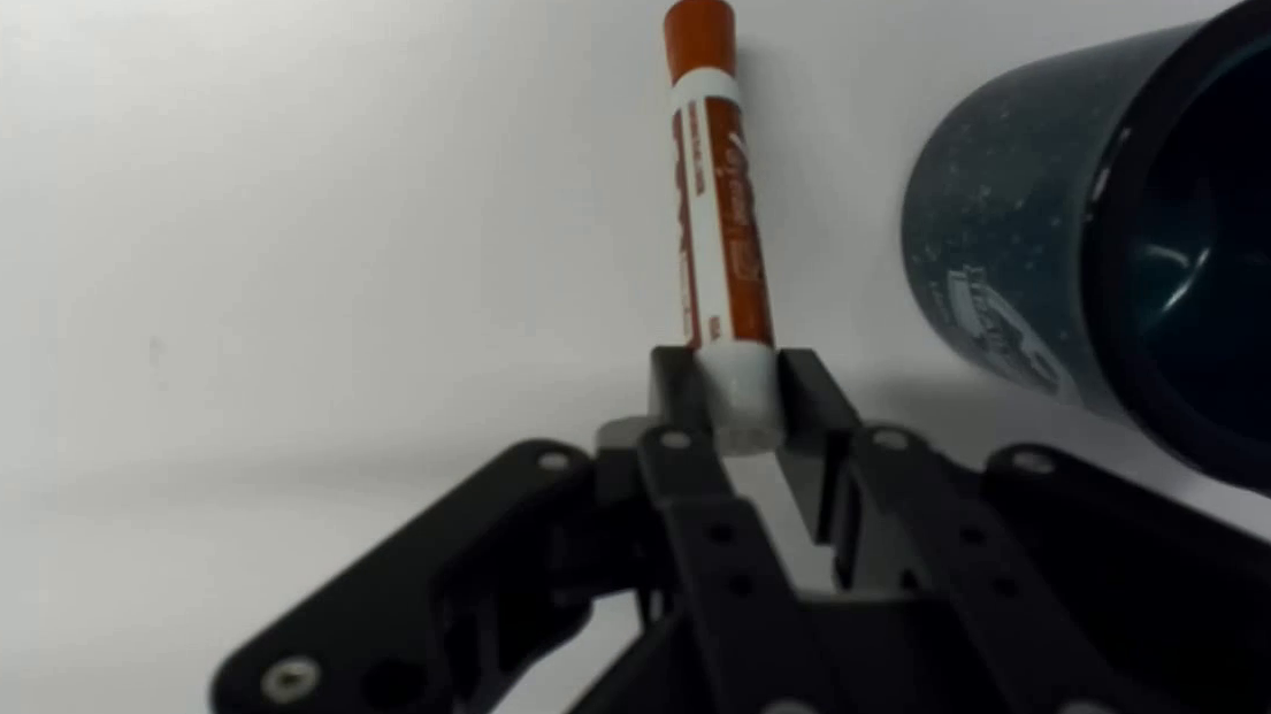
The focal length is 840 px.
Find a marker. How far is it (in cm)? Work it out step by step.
Position in the image: (724, 281)
Endpoints: (680, 230), (755, 220)
Span in the image = √((755 − 680)² + (230 − 220)²) = 76 px
True span ≈ 1.6 cm
Distance = focal length × true span / span in the image = 840 × 1.6 / 76 = 17.7 cm
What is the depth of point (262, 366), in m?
0.240
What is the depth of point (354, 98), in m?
0.233
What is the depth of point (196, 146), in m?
0.231
